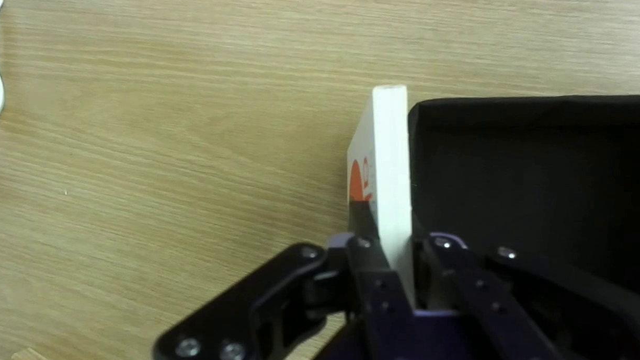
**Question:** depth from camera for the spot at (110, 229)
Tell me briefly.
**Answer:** From the lens, the spot at (110, 229) is about 0.35m away.

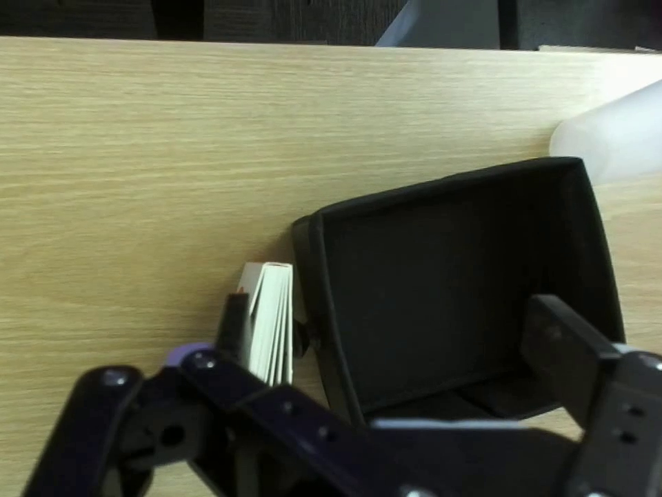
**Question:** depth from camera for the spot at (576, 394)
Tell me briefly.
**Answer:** From the lens, the spot at (576, 394) is about 0.14m away.

